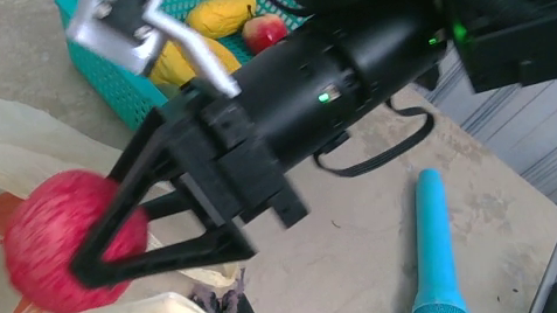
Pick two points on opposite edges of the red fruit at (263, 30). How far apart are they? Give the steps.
Actual size ≈ 5.4 cm
Opposite edges: (246, 41), (281, 20)
Size in the image = sqrt((281 - 246)^2 + (41 - 20)^2) = 41 px
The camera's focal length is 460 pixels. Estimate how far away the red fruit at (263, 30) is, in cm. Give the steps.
Depth = focal length * actual size / size in the image = 460 * 5.4 / 41 = 60.6 cm
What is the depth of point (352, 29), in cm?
20.5
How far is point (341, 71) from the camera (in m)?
0.207
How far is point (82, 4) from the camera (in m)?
0.194
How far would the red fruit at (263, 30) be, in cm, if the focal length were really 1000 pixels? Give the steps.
Depth = focal length * actual size / size in the image = 1000 * 5.4 / 41 = 131.7 cm
